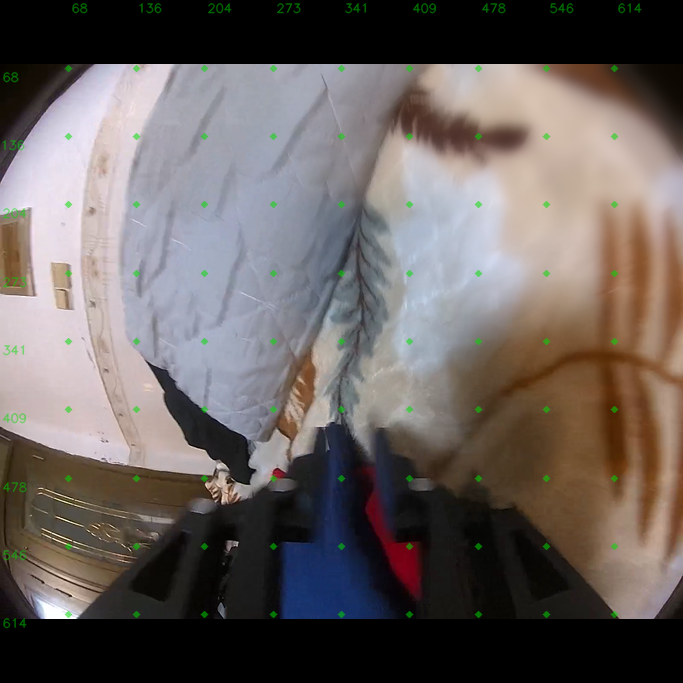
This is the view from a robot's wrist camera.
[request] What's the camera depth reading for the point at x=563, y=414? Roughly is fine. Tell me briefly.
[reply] Estimated at 64 millimeters.
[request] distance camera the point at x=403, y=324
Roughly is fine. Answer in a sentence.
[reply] That's 142 millimeters.
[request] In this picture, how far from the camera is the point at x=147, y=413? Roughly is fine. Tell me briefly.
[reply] Estimated at 901 millimeters.
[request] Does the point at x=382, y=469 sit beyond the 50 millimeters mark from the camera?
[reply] Yes.
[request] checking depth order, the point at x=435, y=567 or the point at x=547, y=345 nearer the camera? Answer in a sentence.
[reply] It looks like the point at x=435, y=567 is nearer.
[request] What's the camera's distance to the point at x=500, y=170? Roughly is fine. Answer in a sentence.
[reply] The point at x=500, y=170 sits about 78 millimeters away.
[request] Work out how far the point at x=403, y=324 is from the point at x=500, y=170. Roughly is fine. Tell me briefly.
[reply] Somewhere around 99 millimeters.
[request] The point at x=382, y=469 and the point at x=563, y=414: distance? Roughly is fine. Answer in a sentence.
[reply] That's roughly 70 millimeters.
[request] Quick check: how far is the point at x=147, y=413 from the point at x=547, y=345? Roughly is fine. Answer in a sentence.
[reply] I get 1276 millimeters.
